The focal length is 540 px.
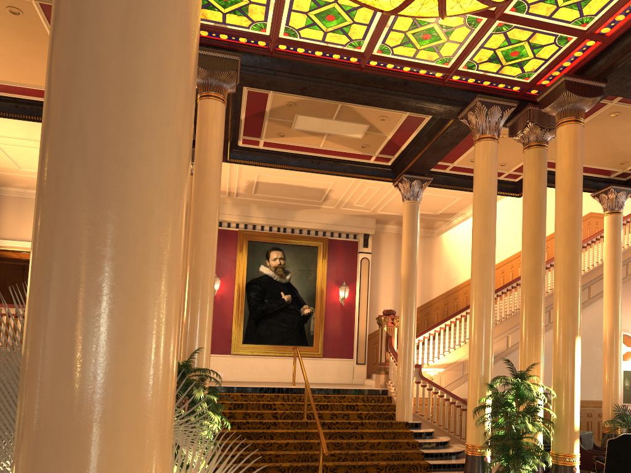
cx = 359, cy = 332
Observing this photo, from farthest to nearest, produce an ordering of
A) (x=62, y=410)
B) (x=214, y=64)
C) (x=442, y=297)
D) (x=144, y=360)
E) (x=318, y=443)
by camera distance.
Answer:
1. (x=442, y=297)
2. (x=318, y=443)
3. (x=214, y=64)
4. (x=144, y=360)
5. (x=62, y=410)

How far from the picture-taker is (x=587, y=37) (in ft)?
21.9

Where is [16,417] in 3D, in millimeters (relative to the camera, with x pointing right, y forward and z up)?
(-782, 1234, -197)

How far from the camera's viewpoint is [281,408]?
414 inches

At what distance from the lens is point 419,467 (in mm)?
9328

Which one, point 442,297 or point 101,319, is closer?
point 101,319

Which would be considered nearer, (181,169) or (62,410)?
(62,410)

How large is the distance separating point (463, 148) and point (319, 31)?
4.27 m

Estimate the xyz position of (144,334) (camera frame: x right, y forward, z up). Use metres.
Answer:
(-0.49, 1.24, -0.01)

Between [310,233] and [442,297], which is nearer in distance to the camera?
[310,233]

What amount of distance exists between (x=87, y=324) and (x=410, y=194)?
33.5 ft

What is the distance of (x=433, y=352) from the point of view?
14546mm

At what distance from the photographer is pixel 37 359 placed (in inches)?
46.7

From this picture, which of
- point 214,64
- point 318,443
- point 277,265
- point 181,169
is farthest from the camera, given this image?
point 277,265

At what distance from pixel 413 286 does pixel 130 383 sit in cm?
977

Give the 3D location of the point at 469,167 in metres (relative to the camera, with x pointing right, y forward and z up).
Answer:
(2.28, 11.09, 3.41)

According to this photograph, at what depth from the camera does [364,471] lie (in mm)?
9079

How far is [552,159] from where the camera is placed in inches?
418

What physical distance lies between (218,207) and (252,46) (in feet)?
7.35

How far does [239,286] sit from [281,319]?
147 centimetres

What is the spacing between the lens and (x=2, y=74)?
804 cm

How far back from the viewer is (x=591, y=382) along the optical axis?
13.3 metres

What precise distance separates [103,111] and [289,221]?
13944 millimetres
